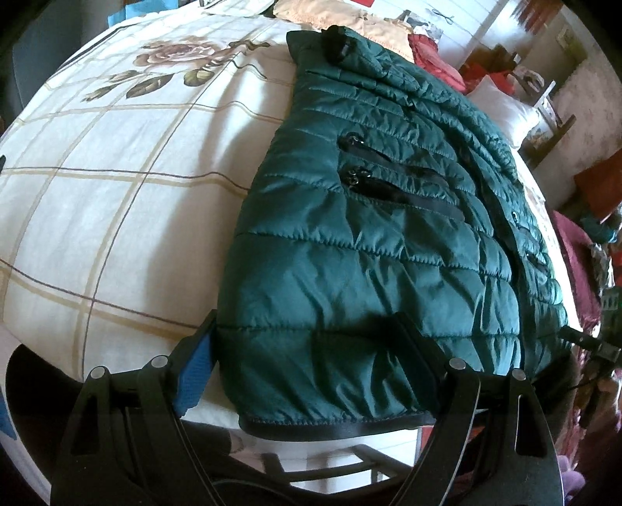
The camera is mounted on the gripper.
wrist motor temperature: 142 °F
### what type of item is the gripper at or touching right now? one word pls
Jacket

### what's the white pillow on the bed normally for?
It's used to support the head while sleeping or resting.

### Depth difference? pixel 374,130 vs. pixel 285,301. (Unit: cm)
Looks like 9.1 centimetres.

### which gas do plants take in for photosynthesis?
Carbon dioxide

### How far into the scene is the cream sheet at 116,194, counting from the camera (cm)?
12.5 centimetres.

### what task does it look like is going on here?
It looks like a green quilted garment is being folded or arranged on a bed.

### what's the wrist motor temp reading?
142 °F

